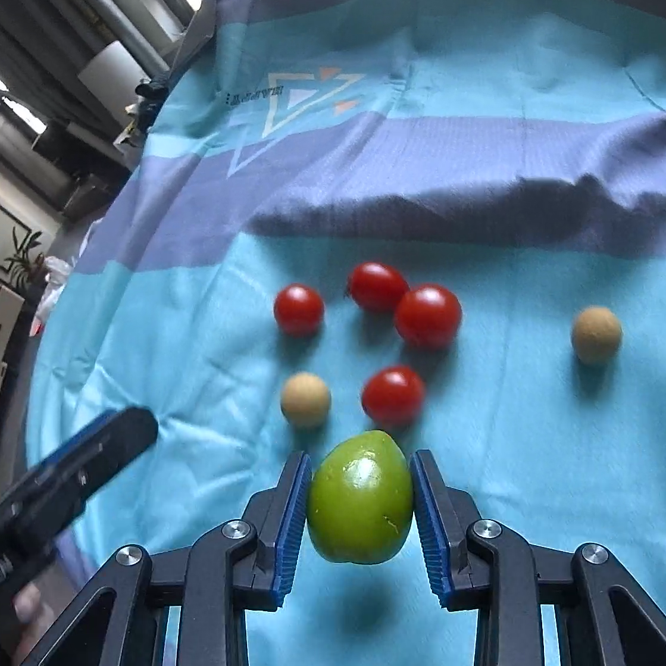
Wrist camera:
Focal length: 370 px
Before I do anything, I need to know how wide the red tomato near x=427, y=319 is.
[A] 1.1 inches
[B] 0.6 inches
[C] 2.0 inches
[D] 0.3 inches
A
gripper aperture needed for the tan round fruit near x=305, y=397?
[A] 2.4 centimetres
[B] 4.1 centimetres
A
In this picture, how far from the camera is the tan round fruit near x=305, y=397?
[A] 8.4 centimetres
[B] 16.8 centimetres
B
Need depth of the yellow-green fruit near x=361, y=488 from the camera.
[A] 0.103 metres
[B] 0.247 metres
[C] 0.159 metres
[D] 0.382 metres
A
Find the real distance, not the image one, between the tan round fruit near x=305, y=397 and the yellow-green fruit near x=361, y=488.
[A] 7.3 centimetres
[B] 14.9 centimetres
A
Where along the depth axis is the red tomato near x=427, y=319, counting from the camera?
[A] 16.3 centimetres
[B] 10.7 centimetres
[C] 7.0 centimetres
A
